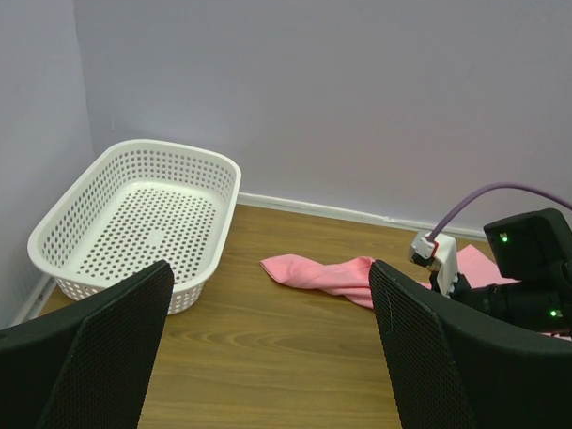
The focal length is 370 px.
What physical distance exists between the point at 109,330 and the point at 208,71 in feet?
2.009

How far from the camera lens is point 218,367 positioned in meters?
0.462

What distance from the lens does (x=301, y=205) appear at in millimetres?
795

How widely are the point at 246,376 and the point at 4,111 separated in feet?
1.435

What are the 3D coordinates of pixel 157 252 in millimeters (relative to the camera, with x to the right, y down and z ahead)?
(-208, 61, 589)

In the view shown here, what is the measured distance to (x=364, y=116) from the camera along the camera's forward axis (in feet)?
2.261

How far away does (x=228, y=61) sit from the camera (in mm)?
626

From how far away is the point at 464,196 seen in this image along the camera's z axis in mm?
805

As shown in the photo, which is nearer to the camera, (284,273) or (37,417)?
(37,417)

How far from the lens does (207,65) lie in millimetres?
629

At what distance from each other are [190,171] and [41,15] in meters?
0.323

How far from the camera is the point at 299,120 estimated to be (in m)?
0.693

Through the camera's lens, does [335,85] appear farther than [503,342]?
Yes

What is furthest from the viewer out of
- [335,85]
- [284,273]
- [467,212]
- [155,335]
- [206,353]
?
[467,212]

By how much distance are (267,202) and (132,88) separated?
0.332 meters

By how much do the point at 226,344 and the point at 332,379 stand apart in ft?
0.490

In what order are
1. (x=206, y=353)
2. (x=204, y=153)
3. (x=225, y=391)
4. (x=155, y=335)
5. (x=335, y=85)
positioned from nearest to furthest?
1. (x=155, y=335)
2. (x=225, y=391)
3. (x=206, y=353)
4. (x=335, y=85)
5. (x=204, y=153)

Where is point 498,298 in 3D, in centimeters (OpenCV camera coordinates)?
(22.4, 8.8, 38.4)

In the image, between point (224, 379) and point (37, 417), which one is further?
point (224, 379)

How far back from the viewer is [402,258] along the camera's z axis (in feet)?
2.355

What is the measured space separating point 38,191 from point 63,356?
1.827 feet

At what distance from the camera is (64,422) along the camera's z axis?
0.077 meters

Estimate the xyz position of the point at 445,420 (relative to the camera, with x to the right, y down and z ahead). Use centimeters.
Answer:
(3.6, 4.7, 8.1)
